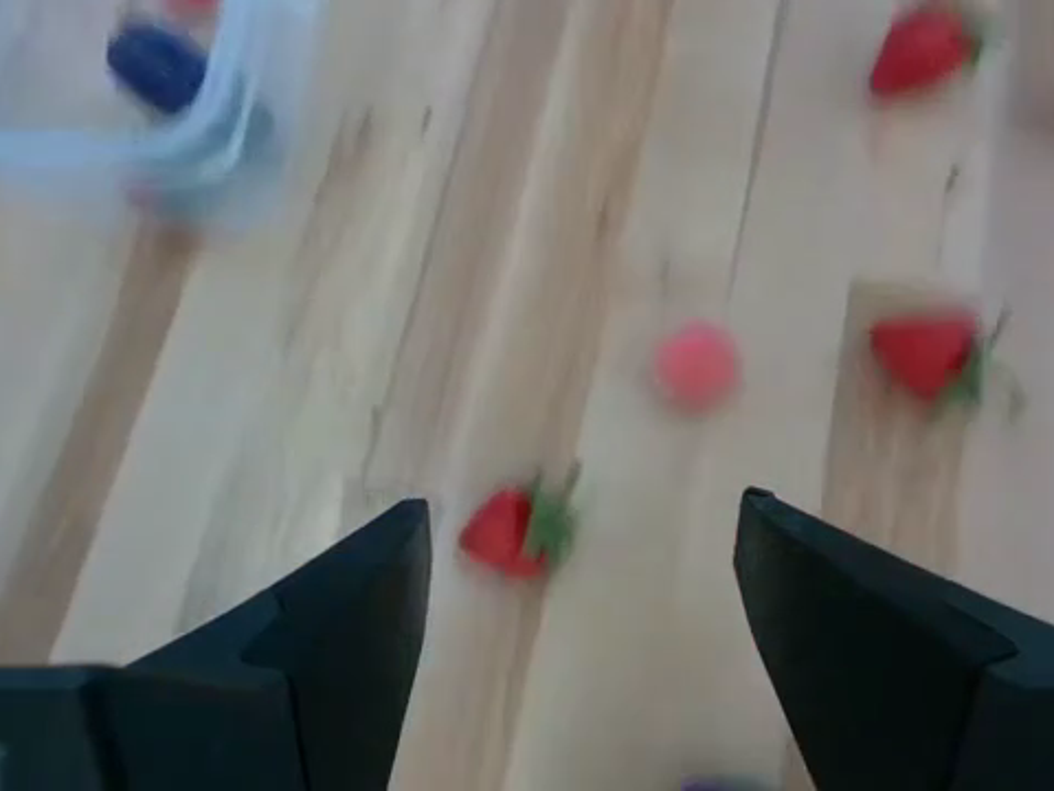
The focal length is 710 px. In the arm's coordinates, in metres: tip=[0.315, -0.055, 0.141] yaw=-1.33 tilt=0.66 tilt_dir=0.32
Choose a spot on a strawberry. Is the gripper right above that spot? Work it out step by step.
Strawberry: at (510, 528)
Spot straight below the gripper: (568, 586)
Error right in the image ≈ -0.019 m
Error up in the image ≈ 0.017 m
Image right, in the arm's axes = (cos(yaw), sin(yaw)) = (cos(-1.33), sin(-1.33)) = (0.238, -0.971)
Image up, in the arm's axes = (-sin(yaw), cos(yaw)) = (0.971, 0.238)
Move = error right * image right + error up * image up = -0.019 * (0.238, -0.971) + 0.017 * (0.971, 0.238) = (0.012, 0.022) m
Goal = tip + move = (0.315, -0.055) + (0.012, 0.022) = (0.327, -0.033) m
Length of the move = sqrt(0.012^2 + 0.022^2) = 0.025 m
Lined up (within 0.02 m)? 0.025 >= 0.02, so no
